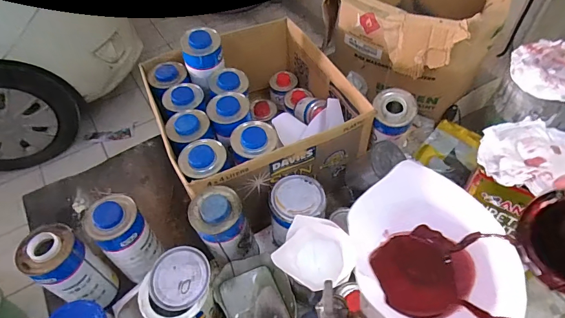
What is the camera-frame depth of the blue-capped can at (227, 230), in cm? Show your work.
Opposite edges: (208, 187), (237, 260)
Actual size across the line of sight ≈ 13.8 cm
Size in pixels = sqrt((237 - 208)^2 + (260 - 187)^2) = 79 px
Focal length ≈ 370 px
Depth = focal length * actual size / size in pixels = 370 * 13.8 / 79 = 64.6 cm
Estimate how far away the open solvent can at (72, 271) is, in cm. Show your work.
Opposite edges: (25, 237), (114, 300)
Actual size across the line of sight ≈ 18.3 cm
Size in pixels = sqrt((114 - 25)^2 + (300 - 237)^2) = 109 px
Depth = focal length * actual size / size in pixels = 370 * 18.3 / 109 = 62.1 cm
